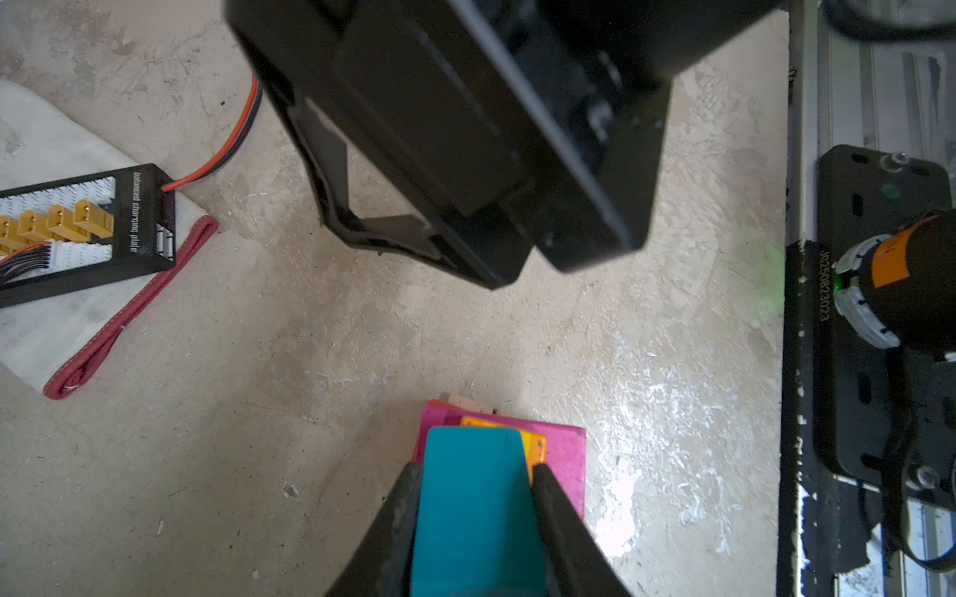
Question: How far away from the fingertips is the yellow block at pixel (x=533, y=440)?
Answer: 0.024 meters

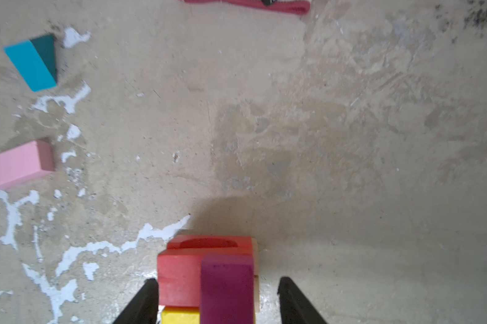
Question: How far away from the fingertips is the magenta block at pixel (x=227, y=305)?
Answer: 0.021 meters

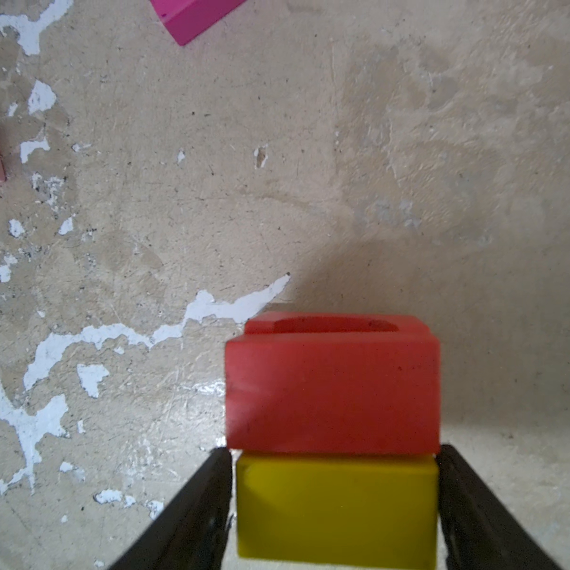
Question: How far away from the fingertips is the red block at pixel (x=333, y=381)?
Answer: 0.026 meters

